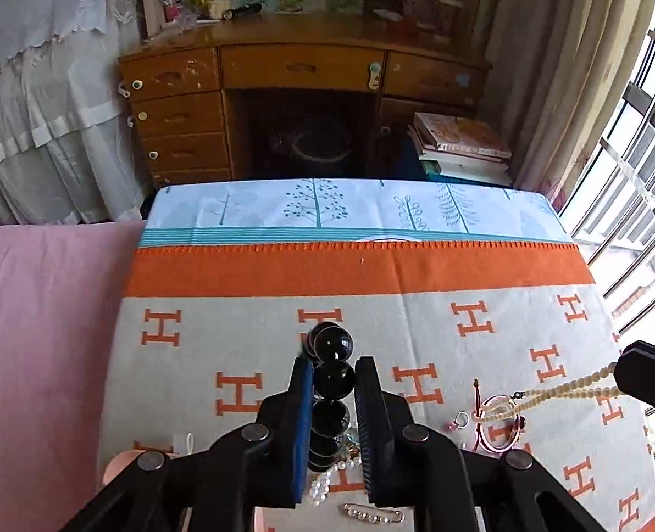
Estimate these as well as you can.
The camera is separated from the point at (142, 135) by 101.5 cm.
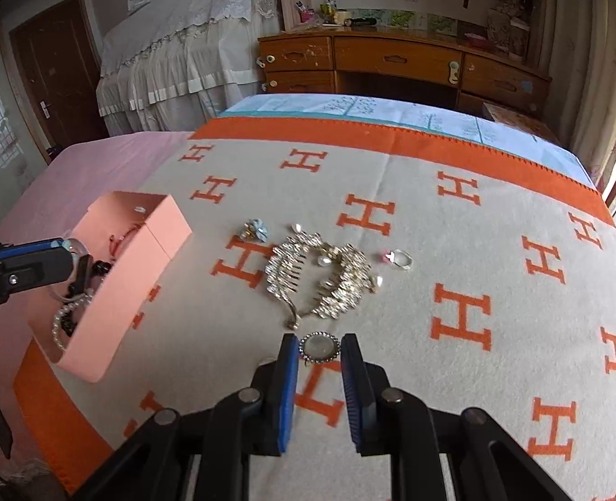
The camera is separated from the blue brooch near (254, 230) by 22.9 cm.
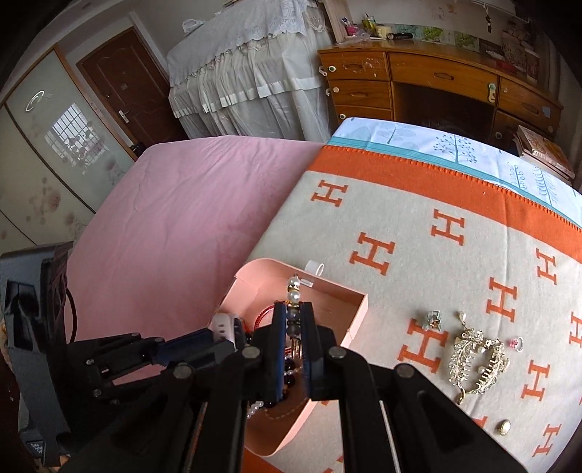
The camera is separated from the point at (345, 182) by 31.4 cm.
